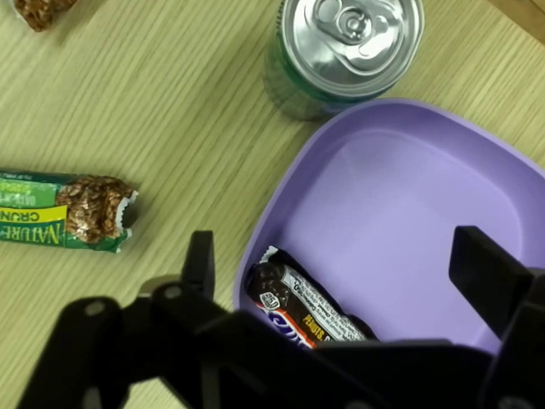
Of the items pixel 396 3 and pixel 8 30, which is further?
pixel 8 30

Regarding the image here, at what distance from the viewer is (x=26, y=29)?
0.248 metres

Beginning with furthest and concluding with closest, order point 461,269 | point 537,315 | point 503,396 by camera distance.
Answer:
1. point 461,269
2. point 537,315
3. point 503,396

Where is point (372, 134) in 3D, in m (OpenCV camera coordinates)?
(0.061, -0.043, 0.279)

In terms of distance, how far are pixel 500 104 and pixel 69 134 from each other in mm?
266

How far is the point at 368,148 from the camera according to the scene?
28.0cm

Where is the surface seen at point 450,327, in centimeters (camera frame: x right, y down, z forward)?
(11.7, 8.1, 29.9)

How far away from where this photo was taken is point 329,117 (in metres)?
0.261

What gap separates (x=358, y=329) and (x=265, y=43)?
0.181 meters

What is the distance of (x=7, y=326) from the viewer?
0.871ft

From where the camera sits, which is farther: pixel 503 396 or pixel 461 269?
pixel 461 269

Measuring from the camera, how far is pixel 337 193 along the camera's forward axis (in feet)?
0.921

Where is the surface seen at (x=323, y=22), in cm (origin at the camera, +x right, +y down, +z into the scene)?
(1.9, -6.7, 16.5)

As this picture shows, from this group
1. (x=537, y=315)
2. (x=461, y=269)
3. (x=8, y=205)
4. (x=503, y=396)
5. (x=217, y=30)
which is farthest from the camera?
(x=217, y=30)

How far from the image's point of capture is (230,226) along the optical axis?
0.276 m

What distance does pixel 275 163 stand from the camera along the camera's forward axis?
0.901 feet

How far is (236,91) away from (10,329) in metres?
0.202

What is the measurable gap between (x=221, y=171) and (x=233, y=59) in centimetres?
6.7

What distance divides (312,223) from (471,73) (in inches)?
5.38

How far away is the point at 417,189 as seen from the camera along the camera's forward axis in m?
0.287

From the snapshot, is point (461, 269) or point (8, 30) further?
point (8, 30)

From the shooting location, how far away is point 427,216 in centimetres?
29.0

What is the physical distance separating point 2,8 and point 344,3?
202mm
